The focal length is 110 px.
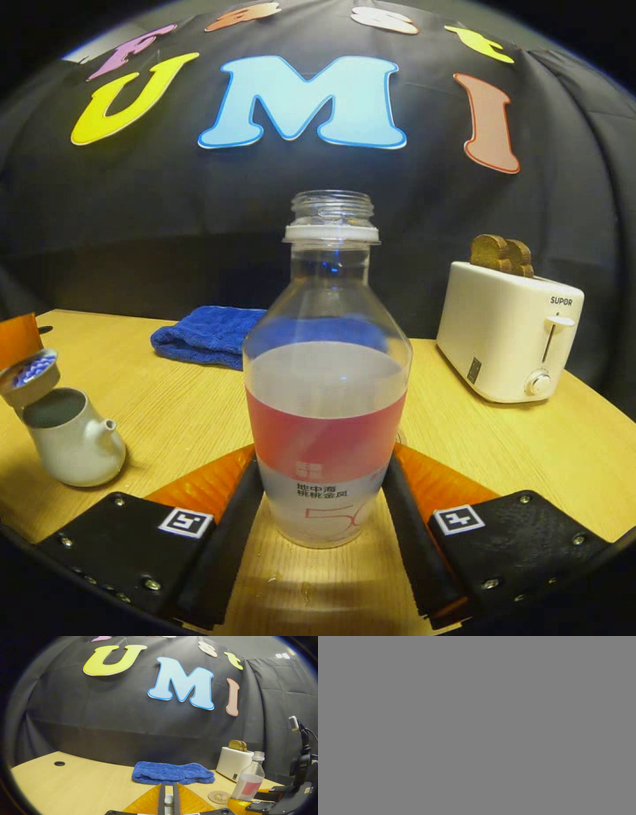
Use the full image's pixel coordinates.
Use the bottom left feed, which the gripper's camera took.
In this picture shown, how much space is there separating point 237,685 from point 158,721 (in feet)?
2.23

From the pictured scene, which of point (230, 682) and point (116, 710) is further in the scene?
point (230, 682)

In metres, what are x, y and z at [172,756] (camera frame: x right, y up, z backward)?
(0.063, -0.175, -0.520)

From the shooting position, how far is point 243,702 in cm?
62.1

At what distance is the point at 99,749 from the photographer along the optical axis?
1.532 ft

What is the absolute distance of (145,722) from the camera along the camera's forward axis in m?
0.51

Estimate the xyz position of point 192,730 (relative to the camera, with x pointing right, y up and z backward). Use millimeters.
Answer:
(168, -29, -539)

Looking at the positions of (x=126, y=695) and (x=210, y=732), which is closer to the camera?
(x=126, y=695)

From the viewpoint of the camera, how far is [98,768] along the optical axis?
38.6cm

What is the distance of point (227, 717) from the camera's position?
584 mm

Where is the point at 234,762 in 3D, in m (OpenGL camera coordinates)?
(0.350, -0.187, -0.394)

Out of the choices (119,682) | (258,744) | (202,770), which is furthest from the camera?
(258,744)

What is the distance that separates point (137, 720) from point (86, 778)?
1.163 ft

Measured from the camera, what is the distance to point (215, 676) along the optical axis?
59.6 centimetres

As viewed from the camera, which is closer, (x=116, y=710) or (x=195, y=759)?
(x=116, y=710)

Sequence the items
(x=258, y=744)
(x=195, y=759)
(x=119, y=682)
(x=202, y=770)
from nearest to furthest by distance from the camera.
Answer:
(x=202, y=770) < (x=119, y=682) < (x=195, y=759) < (x=258, y=744)

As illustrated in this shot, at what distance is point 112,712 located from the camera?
0.48 meters

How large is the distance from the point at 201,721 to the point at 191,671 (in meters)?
0.35

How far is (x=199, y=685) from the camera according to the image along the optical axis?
56.0 cm

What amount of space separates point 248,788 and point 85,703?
69.1 cm

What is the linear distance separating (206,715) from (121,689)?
0.48 m

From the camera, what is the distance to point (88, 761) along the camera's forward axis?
0.43m

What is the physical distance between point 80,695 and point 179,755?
62.7cm
